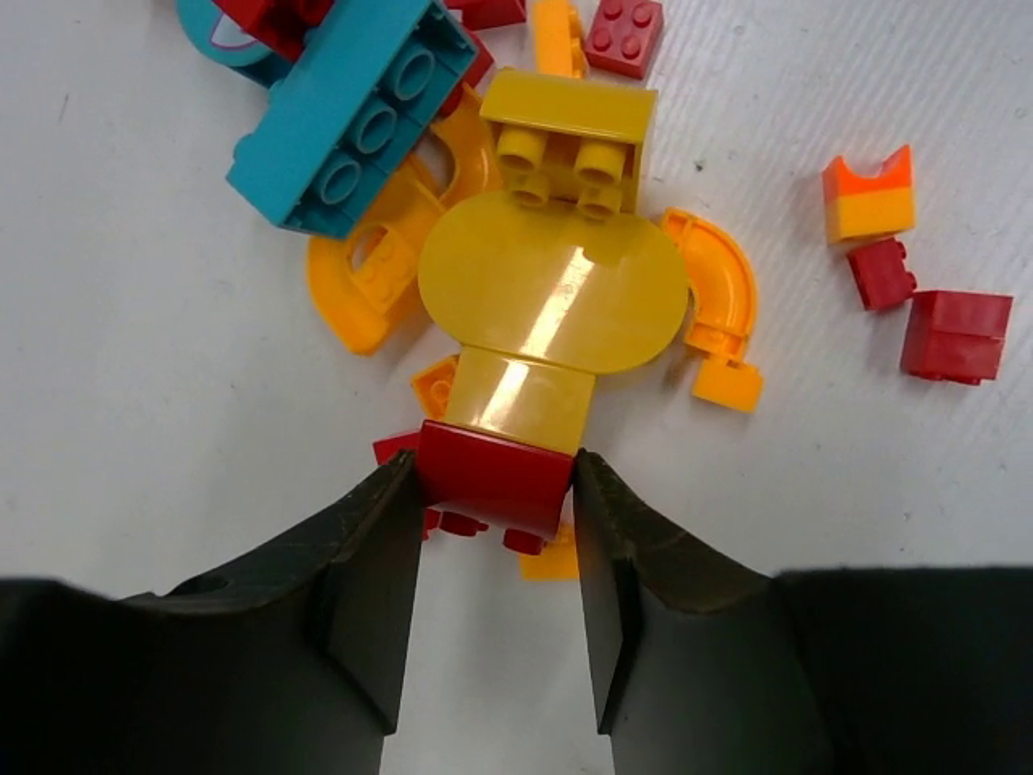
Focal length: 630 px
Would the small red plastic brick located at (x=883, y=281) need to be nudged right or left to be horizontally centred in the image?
left
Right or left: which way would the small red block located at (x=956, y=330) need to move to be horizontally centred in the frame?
left
